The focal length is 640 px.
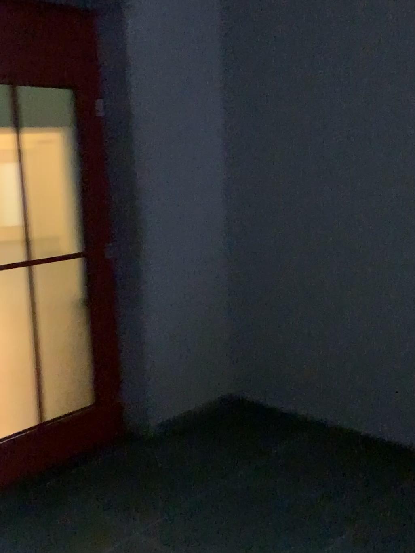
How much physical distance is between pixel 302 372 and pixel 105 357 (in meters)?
1.14

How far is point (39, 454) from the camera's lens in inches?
132

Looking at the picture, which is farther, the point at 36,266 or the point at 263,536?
the point at 36,266

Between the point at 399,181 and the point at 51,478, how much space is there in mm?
2291

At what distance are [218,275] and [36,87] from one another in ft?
5.25

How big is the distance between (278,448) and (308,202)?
1.36m

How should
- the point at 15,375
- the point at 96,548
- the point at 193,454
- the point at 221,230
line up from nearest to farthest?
the point at 96,548 < the point at 15,375 < the point at 193,454 < the point at 221,230

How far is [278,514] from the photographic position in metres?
2.89

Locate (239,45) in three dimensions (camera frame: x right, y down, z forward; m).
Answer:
(0.18, -1.34, 3.73)

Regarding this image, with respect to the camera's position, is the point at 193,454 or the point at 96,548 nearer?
the point at 96,548

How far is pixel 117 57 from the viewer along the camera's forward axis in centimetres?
337

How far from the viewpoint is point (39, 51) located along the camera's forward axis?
3145 millimetres

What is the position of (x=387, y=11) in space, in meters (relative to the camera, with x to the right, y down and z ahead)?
(0.86, -1.27, 3.12)

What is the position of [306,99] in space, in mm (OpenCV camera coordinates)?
(530, -954, 3493)

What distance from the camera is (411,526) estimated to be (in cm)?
278

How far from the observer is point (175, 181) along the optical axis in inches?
148

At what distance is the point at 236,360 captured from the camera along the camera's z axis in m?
4.14

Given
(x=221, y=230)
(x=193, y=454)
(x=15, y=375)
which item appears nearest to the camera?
(x=15, y=375)

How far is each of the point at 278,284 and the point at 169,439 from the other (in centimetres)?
109

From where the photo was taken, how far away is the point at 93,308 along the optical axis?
3561 millimetres

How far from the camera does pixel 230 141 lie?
3.90 metres

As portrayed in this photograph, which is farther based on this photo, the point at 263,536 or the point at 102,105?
the point at 102,105

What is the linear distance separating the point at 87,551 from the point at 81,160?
193 centimetres
